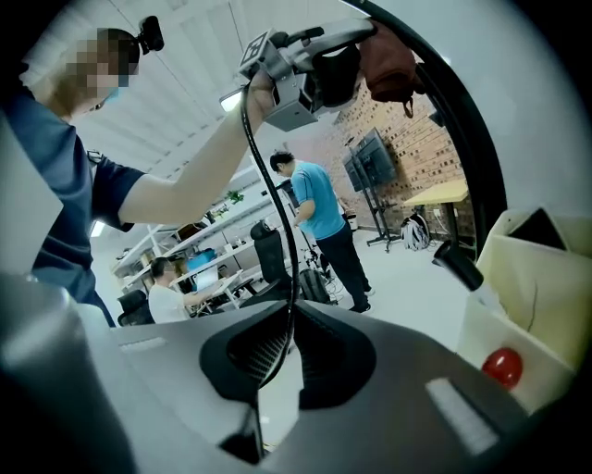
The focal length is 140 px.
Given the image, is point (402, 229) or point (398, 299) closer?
point (398, 299)

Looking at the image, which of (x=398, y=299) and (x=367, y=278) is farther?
(x=367, y=278)

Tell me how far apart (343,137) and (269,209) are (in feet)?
6.08

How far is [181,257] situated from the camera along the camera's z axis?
2.04 m

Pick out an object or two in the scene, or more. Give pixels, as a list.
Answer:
- black cable [289,231]
- small red ball [504,367]

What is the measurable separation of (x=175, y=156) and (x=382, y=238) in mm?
3551

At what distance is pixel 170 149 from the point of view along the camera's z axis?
60.53 inches

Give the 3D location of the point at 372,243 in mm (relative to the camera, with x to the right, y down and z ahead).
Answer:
(1420, 160, 2199)

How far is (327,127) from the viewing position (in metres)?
2.31

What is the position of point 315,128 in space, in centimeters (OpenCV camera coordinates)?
(50.2, -198.4, 224.6)

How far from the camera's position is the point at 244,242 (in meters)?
1.67

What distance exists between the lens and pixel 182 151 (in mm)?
1727

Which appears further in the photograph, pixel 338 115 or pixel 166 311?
pixel 338 115

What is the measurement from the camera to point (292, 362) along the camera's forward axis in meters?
0.86

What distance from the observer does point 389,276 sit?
127.6cm

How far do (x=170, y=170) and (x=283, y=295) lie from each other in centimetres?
274.7

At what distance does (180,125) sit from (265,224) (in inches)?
69.59

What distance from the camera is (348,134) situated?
1977mm
